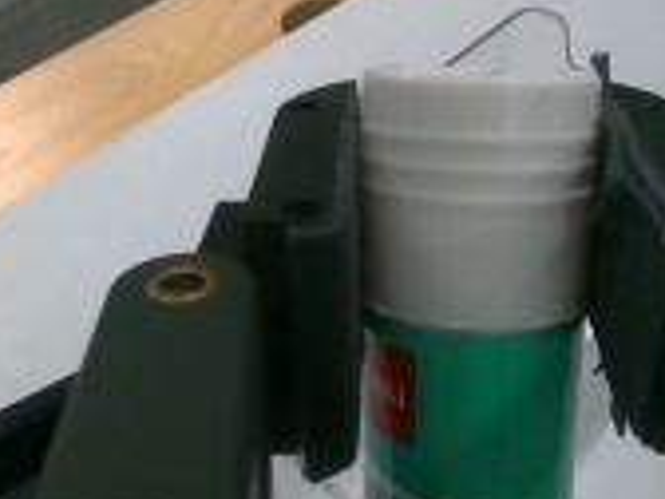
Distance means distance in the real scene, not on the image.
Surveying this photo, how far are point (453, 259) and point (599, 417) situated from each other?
0.207m

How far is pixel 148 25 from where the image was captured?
47.8 centimetres

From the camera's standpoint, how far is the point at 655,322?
82 millimetres

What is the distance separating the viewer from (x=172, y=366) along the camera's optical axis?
0.069 metres

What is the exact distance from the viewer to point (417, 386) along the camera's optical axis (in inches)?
3.99

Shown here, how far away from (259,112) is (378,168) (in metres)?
0.301

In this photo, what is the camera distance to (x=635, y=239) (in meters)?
0.087

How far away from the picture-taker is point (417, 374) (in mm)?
101

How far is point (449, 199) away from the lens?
0.317 ft

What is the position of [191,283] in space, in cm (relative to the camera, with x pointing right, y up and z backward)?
(-1.3, -0.3, -8.2)

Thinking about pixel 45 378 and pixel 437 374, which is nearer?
pixel 437 374

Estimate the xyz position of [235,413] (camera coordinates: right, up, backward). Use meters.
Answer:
(-0.007, -0.012, -0.064)

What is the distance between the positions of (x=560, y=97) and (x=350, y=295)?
3.5cm

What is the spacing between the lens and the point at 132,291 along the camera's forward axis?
7.9 cm

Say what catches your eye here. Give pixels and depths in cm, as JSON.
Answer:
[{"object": "white cap", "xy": [476, 184], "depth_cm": 9.6}, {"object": "glue stick", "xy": [473, 417], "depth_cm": 10.0}]

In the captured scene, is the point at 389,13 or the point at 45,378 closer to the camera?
the point at 45,378

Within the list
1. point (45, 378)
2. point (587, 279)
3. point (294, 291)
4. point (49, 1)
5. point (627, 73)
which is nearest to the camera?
point (294, 291)
